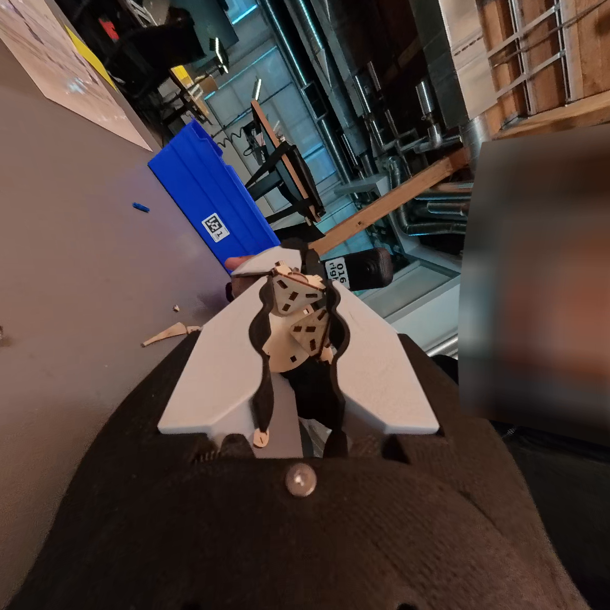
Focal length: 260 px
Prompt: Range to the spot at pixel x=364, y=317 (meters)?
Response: 0.102 meters.

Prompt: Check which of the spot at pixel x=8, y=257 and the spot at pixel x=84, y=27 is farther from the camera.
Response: The spot at pixel x=84, y=27.

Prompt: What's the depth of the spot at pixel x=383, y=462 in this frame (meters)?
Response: 0.053 meters.

